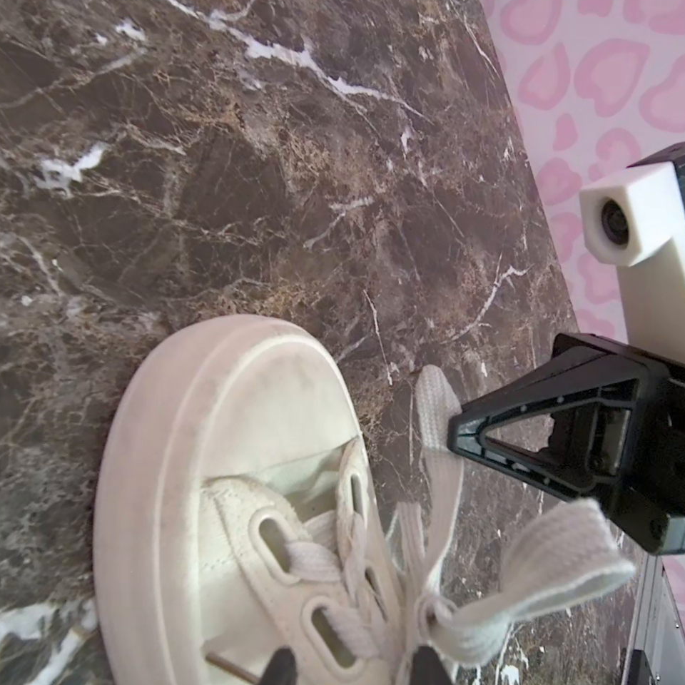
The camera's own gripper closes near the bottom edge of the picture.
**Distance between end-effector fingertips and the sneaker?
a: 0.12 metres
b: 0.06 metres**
b

